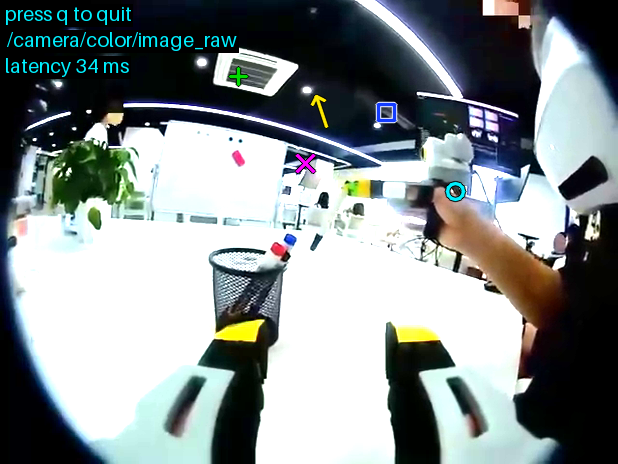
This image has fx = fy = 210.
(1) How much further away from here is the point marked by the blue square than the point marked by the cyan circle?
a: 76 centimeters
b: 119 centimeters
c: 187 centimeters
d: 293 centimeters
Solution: d
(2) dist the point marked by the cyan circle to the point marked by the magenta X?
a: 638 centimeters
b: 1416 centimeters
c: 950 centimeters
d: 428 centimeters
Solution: a
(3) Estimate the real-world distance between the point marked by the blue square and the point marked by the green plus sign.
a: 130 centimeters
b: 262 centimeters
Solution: b
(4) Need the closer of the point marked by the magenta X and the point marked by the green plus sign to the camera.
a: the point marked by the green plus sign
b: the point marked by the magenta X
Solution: a
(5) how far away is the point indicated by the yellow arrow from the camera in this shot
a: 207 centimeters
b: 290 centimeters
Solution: b
